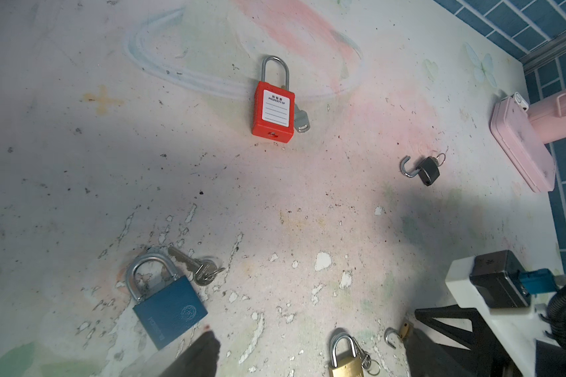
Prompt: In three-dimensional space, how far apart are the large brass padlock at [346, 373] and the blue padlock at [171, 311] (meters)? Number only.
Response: 0.171

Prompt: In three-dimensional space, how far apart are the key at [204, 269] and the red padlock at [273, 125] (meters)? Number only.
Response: 0.138

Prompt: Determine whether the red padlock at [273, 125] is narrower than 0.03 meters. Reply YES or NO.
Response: NO

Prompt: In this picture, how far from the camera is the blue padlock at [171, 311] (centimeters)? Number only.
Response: 16.5

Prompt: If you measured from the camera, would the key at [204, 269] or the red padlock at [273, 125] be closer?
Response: key

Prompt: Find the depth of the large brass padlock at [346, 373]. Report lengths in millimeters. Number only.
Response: 223

